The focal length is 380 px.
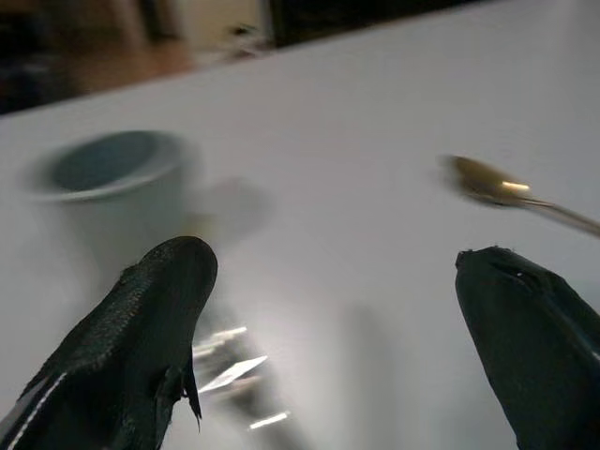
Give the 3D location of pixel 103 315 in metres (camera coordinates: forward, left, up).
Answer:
(0.064, 0.034, -0.015)

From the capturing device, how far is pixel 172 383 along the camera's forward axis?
7.3 cm

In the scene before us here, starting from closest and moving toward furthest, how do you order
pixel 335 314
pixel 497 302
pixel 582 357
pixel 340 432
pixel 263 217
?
pixel 582 357
pixel 497 302
pixel 340 432
pixel 335 314
pixel 263 217

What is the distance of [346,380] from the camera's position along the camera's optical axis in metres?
0.18

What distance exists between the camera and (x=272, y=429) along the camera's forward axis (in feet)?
0.56

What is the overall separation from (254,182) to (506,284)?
0.881ft

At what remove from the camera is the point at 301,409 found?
17.6 centimetres

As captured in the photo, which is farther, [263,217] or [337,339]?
[263,217]

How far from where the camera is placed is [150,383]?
0.07 metres

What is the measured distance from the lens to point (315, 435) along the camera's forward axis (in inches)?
6.56

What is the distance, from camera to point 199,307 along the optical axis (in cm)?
9.2

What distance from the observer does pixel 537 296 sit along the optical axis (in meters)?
0.07

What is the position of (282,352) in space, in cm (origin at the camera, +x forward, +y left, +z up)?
(20.0, 1.2, -6.6)

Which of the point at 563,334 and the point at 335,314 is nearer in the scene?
the point at 563,334

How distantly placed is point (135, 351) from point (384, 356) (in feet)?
0.50

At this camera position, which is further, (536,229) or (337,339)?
(536,229)

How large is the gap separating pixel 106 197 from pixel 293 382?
0.422ft

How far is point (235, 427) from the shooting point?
0.560ft

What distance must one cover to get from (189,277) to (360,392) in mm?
125

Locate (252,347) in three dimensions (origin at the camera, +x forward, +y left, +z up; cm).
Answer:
(20.3, 2.8, -6.5)

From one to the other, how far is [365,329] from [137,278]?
0.15m

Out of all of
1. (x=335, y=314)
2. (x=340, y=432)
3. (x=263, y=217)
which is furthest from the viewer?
(x=263, y=217)

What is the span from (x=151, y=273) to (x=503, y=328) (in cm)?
7.3
